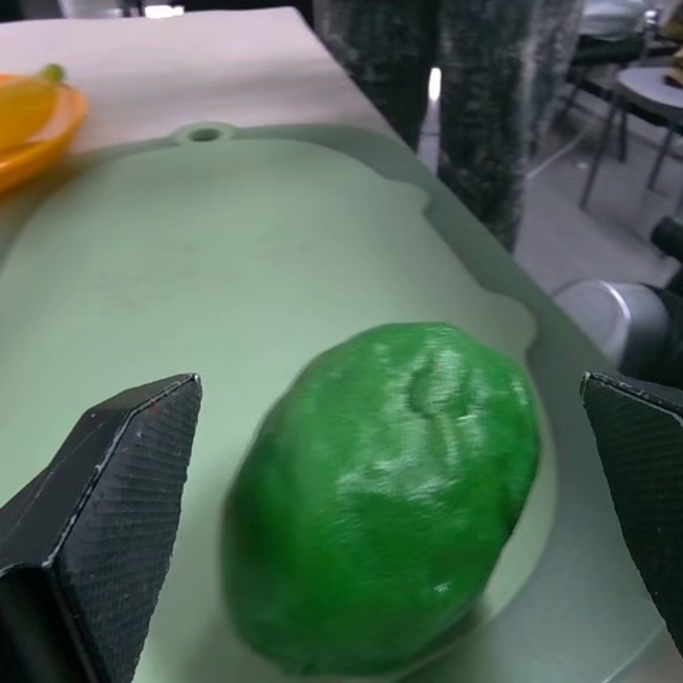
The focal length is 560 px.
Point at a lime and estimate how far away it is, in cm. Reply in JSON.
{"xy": [384, 490], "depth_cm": 8.6}
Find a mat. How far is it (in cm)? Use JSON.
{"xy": [214, 256], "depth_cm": 22.4}
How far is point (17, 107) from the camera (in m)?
0.300
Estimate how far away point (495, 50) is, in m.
0.622
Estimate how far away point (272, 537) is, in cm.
8.7
